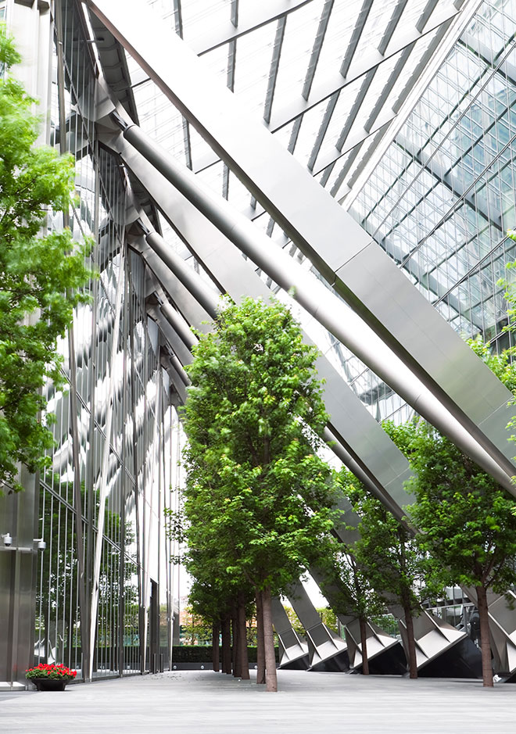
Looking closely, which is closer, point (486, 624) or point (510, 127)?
point (486, 624)

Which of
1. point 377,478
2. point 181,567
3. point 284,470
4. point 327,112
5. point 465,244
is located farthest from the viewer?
point 181,567

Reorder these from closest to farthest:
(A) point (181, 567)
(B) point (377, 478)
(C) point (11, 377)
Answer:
(C) point (11, 377) → (B) point (377, 478) → (A) point (181, 567)

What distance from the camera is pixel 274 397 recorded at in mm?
17734

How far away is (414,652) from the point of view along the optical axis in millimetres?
27766

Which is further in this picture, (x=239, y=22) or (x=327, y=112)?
(x=327, y=112)

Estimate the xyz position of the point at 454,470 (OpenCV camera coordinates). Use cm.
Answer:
(500, 262, 2025)

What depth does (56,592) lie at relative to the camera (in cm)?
1852

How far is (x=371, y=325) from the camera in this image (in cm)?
1538

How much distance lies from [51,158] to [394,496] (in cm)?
1662

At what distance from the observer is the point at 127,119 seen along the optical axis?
23438mm

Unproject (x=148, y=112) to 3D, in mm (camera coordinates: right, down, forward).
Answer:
(-3605, -8365, 26156)

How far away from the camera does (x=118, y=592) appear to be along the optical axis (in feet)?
94.6

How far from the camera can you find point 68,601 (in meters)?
19.9

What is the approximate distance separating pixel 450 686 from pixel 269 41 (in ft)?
58.6

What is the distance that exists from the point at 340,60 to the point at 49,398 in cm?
1428

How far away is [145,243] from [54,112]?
13.4 metres

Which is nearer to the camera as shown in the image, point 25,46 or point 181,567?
point 25,46

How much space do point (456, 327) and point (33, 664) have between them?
2477 cm

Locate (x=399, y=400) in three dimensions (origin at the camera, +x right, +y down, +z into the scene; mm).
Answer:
(7890, 1869, 44312)

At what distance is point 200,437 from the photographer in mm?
19656

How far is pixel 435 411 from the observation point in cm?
1834

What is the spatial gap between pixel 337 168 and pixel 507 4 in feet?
37.6
